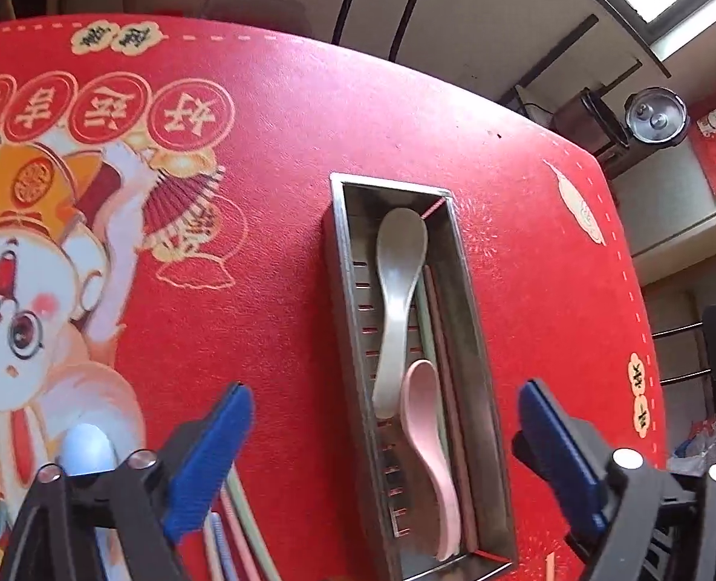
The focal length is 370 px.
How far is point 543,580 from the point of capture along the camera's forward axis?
0.771 feet

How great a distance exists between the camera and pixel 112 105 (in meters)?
0.221

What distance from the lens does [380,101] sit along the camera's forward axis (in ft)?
1.101

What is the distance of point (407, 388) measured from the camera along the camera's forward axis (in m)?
0.223

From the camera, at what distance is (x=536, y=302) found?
33.3cm

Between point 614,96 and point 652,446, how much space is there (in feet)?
4.841

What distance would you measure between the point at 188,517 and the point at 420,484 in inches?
7.85

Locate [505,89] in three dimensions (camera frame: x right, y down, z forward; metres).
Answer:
(0.556, -0.774, 1.202)

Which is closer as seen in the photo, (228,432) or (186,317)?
(228,432)

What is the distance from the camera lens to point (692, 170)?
1.077 meters

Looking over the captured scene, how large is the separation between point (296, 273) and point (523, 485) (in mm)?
251

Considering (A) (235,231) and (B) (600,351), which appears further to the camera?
(B) (600,351)

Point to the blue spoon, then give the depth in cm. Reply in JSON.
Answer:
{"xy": [87, 450], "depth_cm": 14.7}

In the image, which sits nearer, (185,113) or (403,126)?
(185,113)

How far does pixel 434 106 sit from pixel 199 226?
28.4 centimetres

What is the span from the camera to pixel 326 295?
0.816ft

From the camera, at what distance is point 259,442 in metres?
0.201

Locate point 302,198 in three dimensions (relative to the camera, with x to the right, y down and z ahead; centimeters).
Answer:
(-4.1, -6.7, 26.5)
